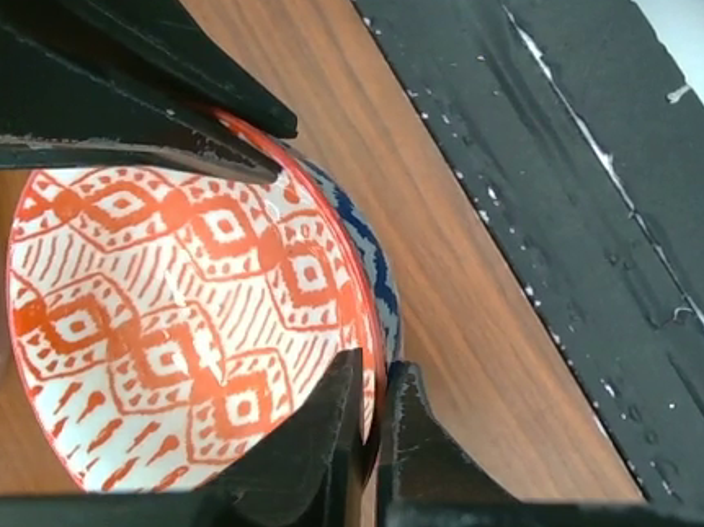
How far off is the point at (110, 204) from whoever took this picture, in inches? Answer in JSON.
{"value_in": 7.1}
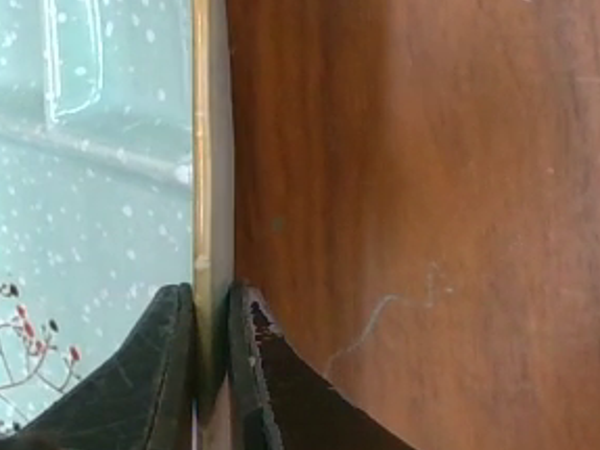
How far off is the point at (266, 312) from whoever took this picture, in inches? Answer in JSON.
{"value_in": 5.0}
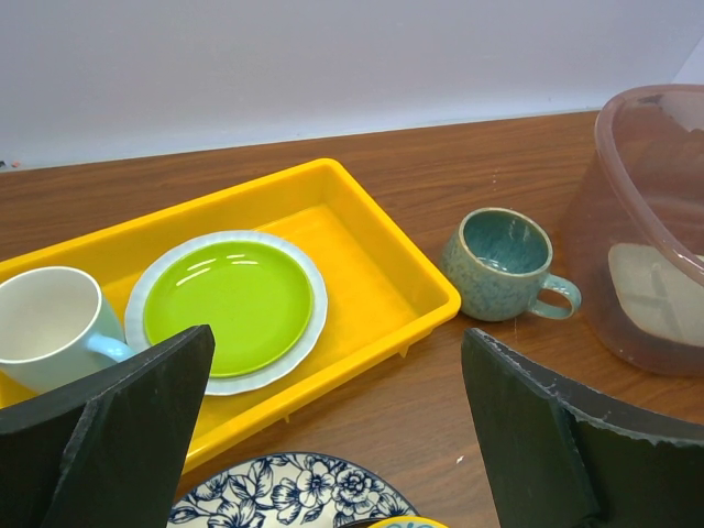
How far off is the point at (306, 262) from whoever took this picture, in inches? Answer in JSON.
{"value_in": 17.2}
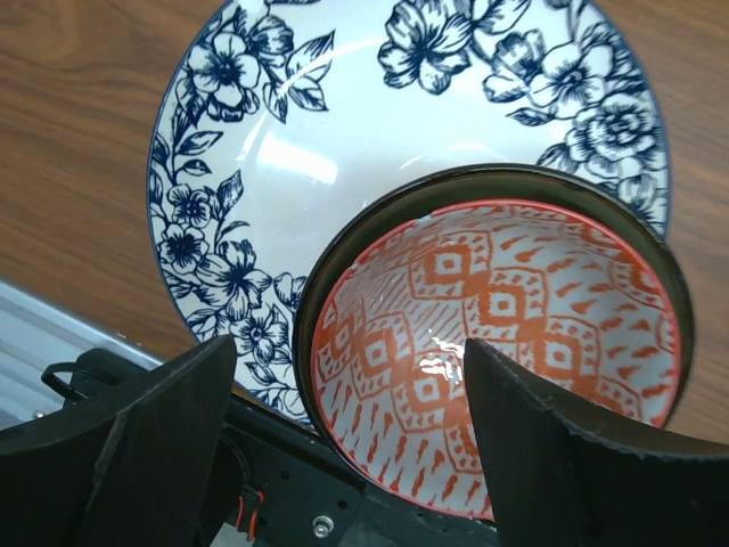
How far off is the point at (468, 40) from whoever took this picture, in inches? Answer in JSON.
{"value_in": 6.7}
